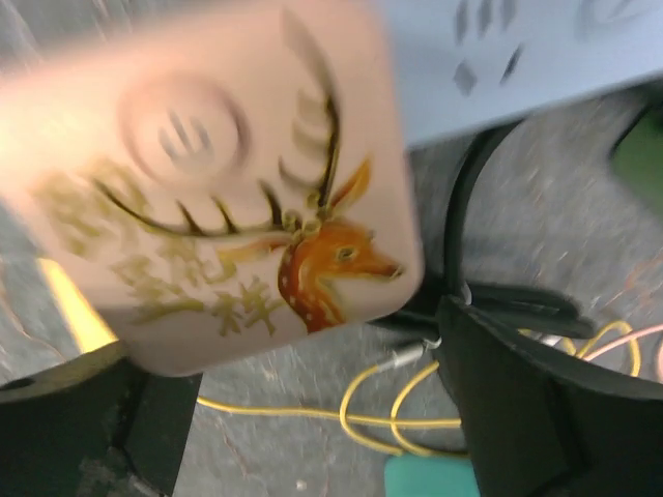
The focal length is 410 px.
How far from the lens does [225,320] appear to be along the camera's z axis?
0.071 m

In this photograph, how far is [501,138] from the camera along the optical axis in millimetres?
147

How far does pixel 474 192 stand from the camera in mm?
163

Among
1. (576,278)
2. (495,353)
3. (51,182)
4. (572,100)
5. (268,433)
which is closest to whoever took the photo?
(51,182)

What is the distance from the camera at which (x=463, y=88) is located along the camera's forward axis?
0.378 feet

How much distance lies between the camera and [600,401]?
62mm

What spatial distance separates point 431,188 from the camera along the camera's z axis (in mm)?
160

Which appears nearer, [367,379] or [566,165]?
[566,165]

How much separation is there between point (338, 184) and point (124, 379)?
6.4 cm

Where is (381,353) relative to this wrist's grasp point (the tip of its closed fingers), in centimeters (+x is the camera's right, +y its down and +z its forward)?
(2.8, 3.1, 5.2)

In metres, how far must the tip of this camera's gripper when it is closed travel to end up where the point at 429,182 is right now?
0.063

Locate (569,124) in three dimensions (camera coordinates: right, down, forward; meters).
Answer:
(0.092, -0.048, 0.155)

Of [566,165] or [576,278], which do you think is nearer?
[566,165]

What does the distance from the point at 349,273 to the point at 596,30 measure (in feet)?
0.342

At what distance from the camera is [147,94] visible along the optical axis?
0.166 ft

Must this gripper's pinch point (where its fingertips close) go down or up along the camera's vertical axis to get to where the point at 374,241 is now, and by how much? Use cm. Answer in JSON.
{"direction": "up", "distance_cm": 2.2}

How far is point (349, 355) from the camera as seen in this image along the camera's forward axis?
0.199 metres

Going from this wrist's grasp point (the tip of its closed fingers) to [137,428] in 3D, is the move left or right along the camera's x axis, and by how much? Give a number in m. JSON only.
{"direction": "left", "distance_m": 0.042}

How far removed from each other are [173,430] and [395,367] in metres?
0.114

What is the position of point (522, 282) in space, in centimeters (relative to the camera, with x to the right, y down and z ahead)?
(9.1, 1.6, 19.1)

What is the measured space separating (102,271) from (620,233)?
0.208 metres

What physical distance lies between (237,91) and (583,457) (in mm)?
78

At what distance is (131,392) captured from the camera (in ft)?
0.291

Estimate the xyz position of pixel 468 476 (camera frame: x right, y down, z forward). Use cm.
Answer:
(8.1, 13.3, 23.5)

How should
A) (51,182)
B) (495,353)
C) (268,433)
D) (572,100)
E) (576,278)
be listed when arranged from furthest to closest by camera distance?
(268,433), (576,278), (572,100), (495,353), (51,182)

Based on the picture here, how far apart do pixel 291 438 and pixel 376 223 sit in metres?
0.195

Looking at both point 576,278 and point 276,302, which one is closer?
point 276,302
